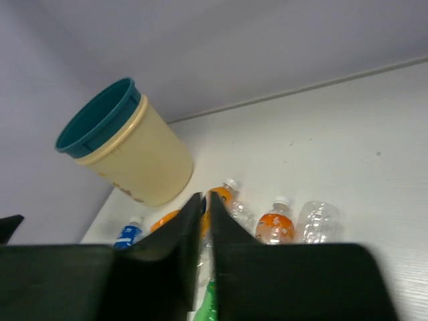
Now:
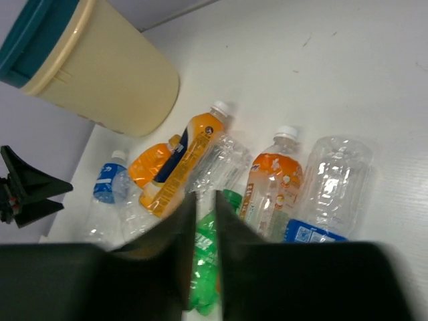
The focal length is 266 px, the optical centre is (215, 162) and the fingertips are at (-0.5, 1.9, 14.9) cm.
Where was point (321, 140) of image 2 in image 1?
[306, 204]
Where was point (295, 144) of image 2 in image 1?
[288, 210]
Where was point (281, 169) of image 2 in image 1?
[280, 224]
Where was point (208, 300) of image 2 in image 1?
out of view
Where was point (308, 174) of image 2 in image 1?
[299, 227]
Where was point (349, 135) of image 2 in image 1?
[324, 201]
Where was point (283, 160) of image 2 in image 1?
[281, 218]
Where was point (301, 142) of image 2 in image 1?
[292, 209]
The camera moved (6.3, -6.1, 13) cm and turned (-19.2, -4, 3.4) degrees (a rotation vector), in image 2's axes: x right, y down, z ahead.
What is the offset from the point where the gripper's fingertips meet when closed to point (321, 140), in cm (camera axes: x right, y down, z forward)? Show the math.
Same point in image 1: (306, 204)
Lens distortion: small
Corrected for the turn = (306, 204) rotated by (19.2, 4, -3.4) degrees = (328, 108)
Parallax in y = 108 - 140 = -32 px
Pixels from centre = 108 - 162 = -54 px
Depth = (focal length × move down - pixels from centre × move ahead) / parallax = (266 × (-6.1) - (-54) × 13) / (-32) = (-1622.6 - (-702)) / (-32) = -920.6 / (-32) = 28.8 cm
Right of the camera = (x - centre x) × depth / focal length = (321 - 215) × 28.8 / 266 = 11.5 cm
Down from the camera = (y - centre y) × depth / focal length = (140 - 162) × 28.8 / 266 = -2.4 cm
From the fingertips = (right, down, depth) - fingertips = (11.5, -2.4, 28.8) - (-0.5, 1.9, 14.9) = (12.0, -4.3, 13.9) cm
Between the fingers? no
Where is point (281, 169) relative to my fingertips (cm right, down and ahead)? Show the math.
Same point in image 1: (280, 224)
Lens distortion: small
Corrected for the turn = (280, 224) rotated by (19.2, 4, -3.4) degrees = (300, 129)
Parallax in y = 129 - 169 = -40 px
Pixels from centre = 129 - 162 = -33 px
Depth = (focal length × move down - pixels from centre × move ahead) / parallax = (266 × (-6.1) - (-33) × 13) / (-40) = (-1622.6 - (-429)) / (-40) = -1193.6 / (-40) = 29.8 cm
Right of the camera = (x - centre x) × depth / focal length = (281 - 215) × 29.8 / 266 = 7.4 cm
Down from the camera = (y - centre y) × depth / focal length = (169 - 162) × 29.8 / 266 = 0.8 cm
From the fingertips = (right, down, depth) - fingertips = (7.4, 0.8, 29.8) - (-0.5, 1.9, 14.9) = (7.9, -1.1, 14.9) cm
Between the fingers? no
